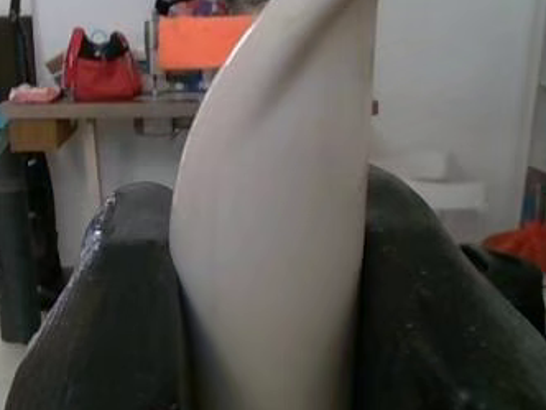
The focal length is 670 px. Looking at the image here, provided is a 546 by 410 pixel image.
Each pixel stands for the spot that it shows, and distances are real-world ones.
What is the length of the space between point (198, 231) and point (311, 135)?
0.015 m

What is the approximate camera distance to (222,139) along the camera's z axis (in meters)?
0.064

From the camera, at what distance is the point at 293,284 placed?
67mm

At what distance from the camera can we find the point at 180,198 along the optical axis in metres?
0.068

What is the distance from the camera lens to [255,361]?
0.229 ft

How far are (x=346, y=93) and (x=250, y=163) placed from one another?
12 millimetres

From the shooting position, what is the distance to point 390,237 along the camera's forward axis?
0.246ft

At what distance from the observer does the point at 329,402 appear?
7.4 centimetres

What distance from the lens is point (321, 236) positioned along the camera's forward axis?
0.217ft

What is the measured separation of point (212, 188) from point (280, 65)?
1.3 cm

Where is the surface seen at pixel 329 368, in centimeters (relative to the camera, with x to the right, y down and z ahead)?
(0.6, 1.7, 7.2)

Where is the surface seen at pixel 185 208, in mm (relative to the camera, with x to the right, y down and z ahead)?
(-9, 0, 68)

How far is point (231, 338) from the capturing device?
0.227 ft

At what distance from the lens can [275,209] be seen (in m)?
0.064

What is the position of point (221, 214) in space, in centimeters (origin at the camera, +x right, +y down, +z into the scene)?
(-0.5, 0.1, 6.5)

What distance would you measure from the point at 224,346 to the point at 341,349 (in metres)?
0.012
